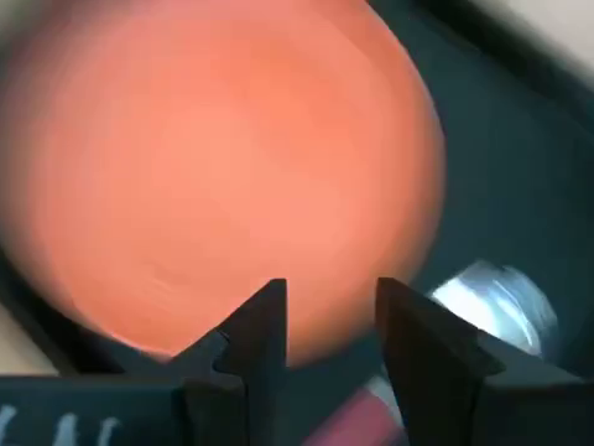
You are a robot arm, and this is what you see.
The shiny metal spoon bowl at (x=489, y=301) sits 25 cm from the camera.
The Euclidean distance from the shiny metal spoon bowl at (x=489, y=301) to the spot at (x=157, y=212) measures 22 cm.
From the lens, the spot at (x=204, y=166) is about 27 cm away.
